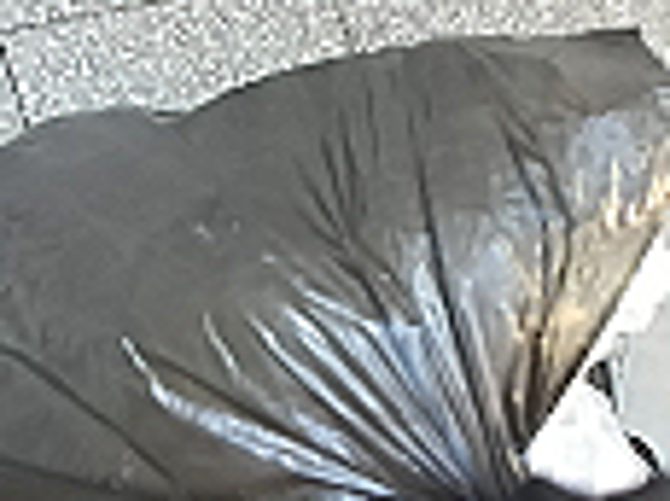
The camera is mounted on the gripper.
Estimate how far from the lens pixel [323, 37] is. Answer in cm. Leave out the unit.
96

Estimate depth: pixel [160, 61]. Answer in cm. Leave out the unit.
89

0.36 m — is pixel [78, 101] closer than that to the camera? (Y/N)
N

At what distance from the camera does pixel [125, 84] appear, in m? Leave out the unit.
0.87

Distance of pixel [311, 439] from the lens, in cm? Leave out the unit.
13

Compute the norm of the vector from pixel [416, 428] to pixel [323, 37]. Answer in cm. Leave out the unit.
95

